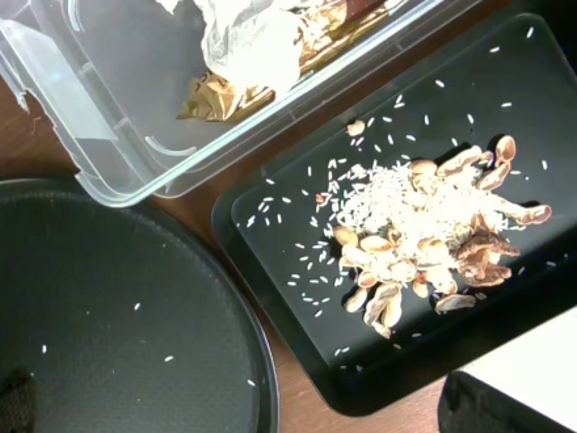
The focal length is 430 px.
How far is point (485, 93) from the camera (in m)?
0.29
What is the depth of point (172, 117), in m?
0.31
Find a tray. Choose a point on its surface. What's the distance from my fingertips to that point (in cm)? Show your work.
Where the fingertips would meet: at (233, 391), depth ≈ 9.5 cm
Tray: at (522, 74), depth ≈ 28.8 cm
Forward = object depth - fingertip depth = 28.8 - 9.5 = 19.3 cm
Right of the fingertips ≈ 19.7 cm
Down from the fingertips ≈ -14.5 cm
Straight-line distance = √(forward² + right² + down²) = √(19.3² + 19.7² + (-14.5)²) = 31.2 cm
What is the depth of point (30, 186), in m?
0.33
